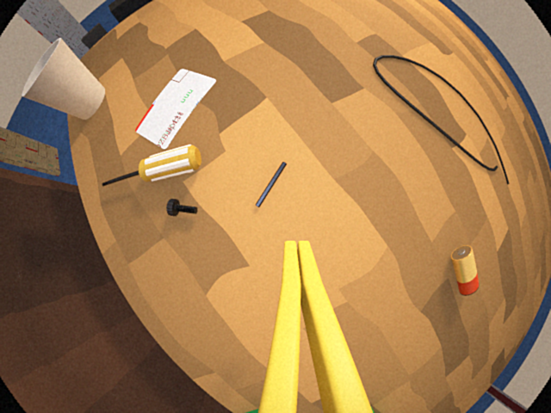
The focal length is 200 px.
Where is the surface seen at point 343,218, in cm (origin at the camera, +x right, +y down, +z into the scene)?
(5.5, 1.0, 15.6)

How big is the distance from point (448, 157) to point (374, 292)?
0.167m

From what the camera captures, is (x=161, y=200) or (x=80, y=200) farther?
(x=80, y=200)

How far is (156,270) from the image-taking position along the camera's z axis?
155 mm

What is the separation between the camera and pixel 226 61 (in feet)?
0.559

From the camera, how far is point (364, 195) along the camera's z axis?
15.8 centimetres

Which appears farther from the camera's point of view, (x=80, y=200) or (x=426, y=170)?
(x=80, y=200)

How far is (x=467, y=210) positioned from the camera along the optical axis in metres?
0.155

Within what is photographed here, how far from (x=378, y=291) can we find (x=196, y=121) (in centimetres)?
22.4

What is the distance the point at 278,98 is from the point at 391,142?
0.113 metres

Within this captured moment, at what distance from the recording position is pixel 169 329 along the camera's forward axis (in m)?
0.150

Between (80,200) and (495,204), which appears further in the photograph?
(80,200)

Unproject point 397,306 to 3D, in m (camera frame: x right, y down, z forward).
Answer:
(0.115, 0.094, 0.149)

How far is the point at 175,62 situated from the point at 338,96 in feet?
0.619

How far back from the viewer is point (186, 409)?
29.5cm

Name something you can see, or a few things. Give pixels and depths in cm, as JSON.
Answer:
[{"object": "card", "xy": [173, 107], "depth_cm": 16.6}, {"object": "bolt", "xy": [176, 207], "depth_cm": 14.9}, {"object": "battery", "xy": [465, 270], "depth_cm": 12.9}, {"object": "screwdriver", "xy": [165, 164], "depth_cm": 14.1}]

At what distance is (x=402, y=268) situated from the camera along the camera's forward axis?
152mm

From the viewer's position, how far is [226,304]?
15.2 centimetres
